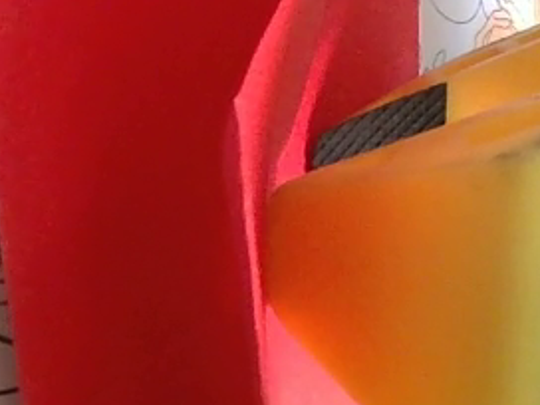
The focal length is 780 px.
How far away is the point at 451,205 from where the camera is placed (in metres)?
0.062

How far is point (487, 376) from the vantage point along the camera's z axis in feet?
0.202

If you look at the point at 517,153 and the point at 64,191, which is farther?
the point at 64,191

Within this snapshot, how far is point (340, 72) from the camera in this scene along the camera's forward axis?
0.117m

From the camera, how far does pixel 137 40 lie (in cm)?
8.1

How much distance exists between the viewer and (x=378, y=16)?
124mm

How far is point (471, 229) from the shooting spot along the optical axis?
60 millimetres

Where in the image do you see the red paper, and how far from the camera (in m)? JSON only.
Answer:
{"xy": [116, 34], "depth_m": 0.079}

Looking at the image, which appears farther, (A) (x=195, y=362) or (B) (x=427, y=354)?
(A) (x=195, y=362)

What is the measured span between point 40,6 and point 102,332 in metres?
0.034

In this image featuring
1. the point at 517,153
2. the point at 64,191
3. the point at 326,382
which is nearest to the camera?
the point at 517,153

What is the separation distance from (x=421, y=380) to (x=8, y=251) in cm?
4.0

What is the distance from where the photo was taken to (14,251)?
0.074m

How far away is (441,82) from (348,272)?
4.7 cm

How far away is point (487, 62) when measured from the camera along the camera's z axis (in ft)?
0.368

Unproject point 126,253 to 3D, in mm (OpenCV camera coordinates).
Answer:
(-15, 5, 83)

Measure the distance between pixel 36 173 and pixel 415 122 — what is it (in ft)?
0.189

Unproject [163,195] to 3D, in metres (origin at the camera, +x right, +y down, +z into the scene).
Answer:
(-0.012, -0.001, 0.085)
